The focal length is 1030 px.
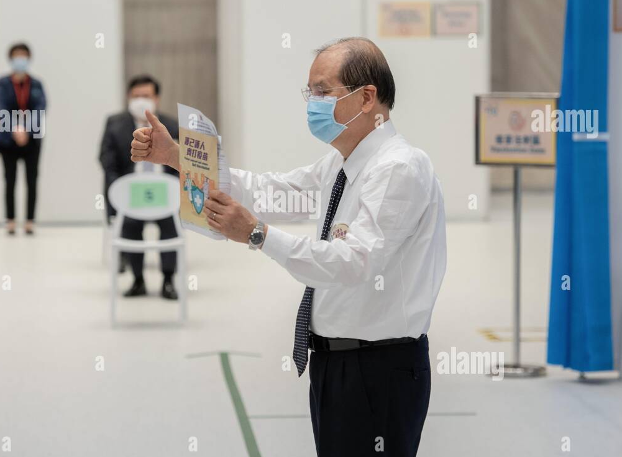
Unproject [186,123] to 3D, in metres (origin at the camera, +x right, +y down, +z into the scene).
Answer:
(-0.27, -0.22, 2.19)

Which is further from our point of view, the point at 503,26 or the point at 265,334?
the point at 503,26

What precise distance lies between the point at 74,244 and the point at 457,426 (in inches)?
269

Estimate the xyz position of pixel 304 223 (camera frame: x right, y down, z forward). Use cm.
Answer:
(-8, -6, 1254)

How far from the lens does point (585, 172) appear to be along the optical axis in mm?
5210

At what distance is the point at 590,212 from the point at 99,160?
435cm

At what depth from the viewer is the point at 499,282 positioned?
8.29 m

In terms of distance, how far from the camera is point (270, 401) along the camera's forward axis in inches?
195

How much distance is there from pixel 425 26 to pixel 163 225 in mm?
5504

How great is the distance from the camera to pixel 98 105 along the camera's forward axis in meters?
12.2

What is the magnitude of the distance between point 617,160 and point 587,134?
0.76 feet

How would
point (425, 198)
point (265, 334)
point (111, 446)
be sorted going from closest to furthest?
point (425, 198), point (111, 446), point (265, 334)

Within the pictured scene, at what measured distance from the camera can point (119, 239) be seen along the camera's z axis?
22.9 feet

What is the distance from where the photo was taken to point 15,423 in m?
4.53

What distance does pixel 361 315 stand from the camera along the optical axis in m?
2.33

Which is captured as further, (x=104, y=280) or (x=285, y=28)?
(x=285, y=28)

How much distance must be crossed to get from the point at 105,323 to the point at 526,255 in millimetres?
4503

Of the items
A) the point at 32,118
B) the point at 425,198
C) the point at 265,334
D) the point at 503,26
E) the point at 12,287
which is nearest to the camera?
the point at 425,198

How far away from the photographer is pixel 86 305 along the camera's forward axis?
7.39m

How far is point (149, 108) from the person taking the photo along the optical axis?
311 inches

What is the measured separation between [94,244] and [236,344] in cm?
498

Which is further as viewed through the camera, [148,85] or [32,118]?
[32,118]

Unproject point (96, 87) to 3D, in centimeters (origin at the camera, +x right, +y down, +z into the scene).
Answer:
(-256, -169, 1220)
